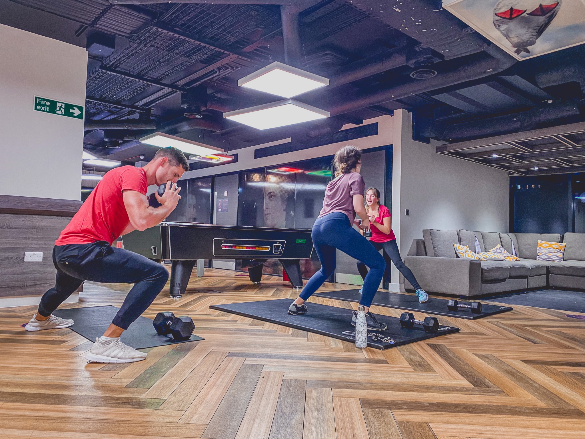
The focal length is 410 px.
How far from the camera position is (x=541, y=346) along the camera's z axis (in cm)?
285

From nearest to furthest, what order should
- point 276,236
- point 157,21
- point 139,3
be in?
point 139,3 < point 157,21 < point 276,236

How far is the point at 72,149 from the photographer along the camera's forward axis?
4.57 meters

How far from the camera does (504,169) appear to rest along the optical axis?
8.16 meters

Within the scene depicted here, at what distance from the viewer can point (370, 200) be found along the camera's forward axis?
16.8ft

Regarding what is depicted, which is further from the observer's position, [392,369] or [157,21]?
[157,21]

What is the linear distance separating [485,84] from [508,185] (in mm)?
4313

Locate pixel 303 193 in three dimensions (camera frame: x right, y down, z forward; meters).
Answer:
(0.20, -0.50, 7.71)

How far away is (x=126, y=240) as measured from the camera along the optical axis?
18.4ft

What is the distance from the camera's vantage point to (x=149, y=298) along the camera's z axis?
2326 millimetres

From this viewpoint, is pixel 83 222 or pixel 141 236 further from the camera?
pixel 141 236

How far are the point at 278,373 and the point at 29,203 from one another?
3.28 meters

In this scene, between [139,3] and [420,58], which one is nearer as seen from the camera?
[139,3]

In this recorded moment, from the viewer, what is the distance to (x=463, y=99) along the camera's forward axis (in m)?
5.68

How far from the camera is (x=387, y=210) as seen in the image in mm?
5016

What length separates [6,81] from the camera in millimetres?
4172

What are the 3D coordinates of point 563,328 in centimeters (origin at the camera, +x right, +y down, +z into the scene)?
(233, 94, 349)

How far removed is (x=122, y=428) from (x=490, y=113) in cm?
655

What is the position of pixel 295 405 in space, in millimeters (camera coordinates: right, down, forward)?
(11, 769, 1685)

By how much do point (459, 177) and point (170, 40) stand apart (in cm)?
533

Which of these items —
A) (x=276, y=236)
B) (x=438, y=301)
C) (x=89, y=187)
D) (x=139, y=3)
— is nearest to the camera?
(x=139, y=3)

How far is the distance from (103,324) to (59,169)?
7.27ft

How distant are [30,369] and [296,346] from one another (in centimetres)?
147
